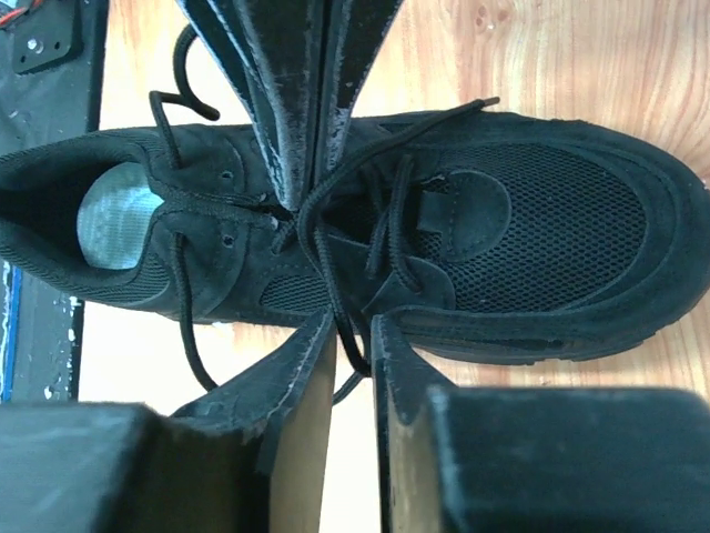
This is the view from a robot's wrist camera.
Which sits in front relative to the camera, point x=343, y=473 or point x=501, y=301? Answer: Pretty sure it's point x=501, y=301.
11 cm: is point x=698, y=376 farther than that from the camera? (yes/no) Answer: Yes.
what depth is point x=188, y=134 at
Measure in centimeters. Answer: I'd say 17.7 cm.
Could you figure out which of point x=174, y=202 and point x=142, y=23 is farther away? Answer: Point x=142, y=23 is further away.
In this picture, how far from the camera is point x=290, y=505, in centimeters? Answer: That's 7.0 cm.
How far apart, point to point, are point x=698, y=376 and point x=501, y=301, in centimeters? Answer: About 9.4 cm, straight-line.
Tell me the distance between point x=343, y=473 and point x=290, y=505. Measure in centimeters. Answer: The distance is about 17.2 cm.
